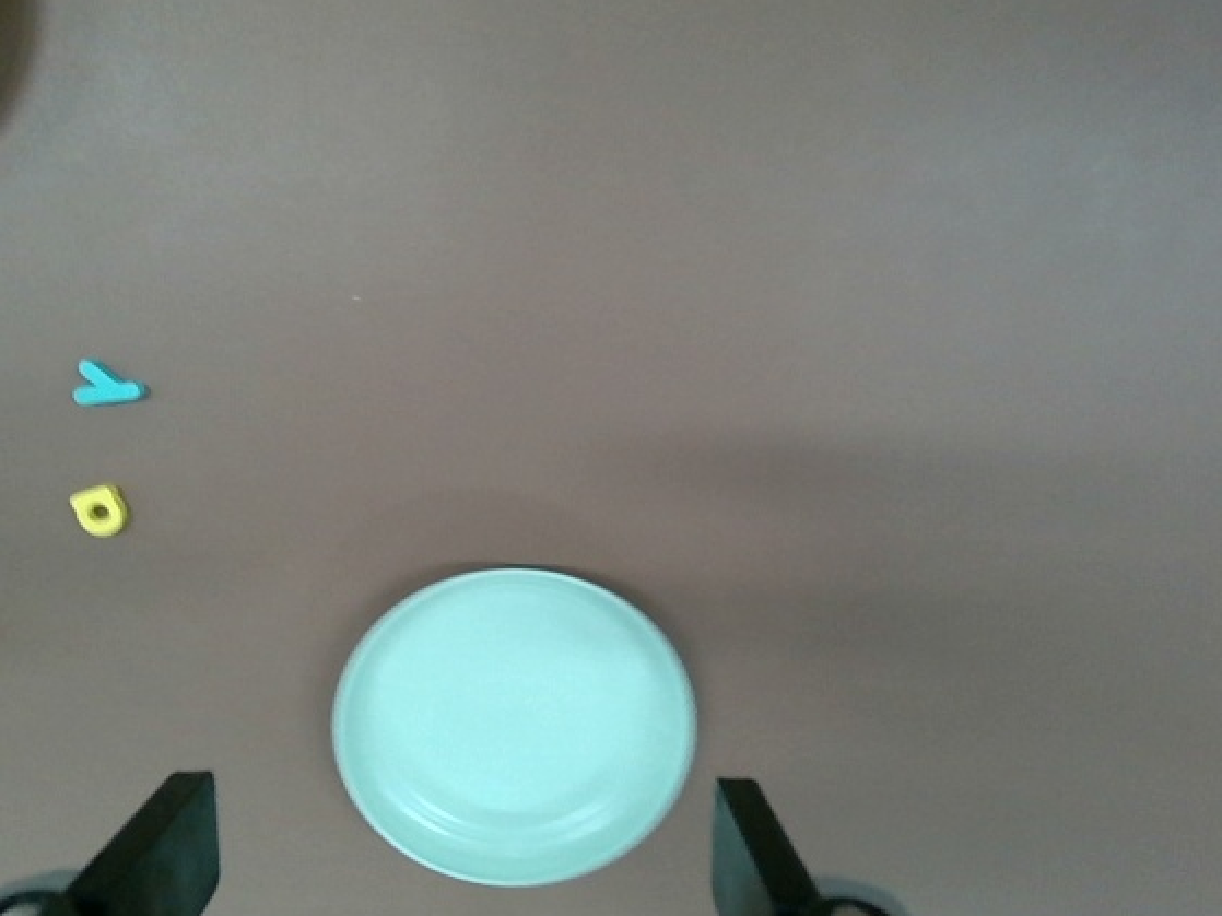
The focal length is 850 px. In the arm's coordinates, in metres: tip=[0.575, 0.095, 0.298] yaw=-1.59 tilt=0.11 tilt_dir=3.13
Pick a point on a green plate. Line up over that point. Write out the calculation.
Green plate: at (512, 724)
Spot straight below the gripper: (501, 474)
Gap right in the picture: about 0.004 m
Gap up in the picture: about -0.148 m
Picture right, in the arm's axes = (cos(yaw), sin(yaw)) = (cos(-1.59), sin(-1.59)) = (-0.019, -1.000)
Picture up, in the arm's axes = (-sin(yaw), cos(yaw)) = (1.000, -0.019)
Move = gap right * picture right + gap up * picture up = 0.004 * (-0.019, -1.000) + (-0.148) * (1.000, -0.019) = (-0.148, -0.001) m
Target = tip + move = (0.575, 0.095) + (-0.148, -0.001) = (0.427, 0.094) m
Length of the move = sqrt((-0.148)^2 + (-0.001)^2) = 0.148 m
Lined up before moving (within 0.02 m)? 0.148 >= 0.02, so no
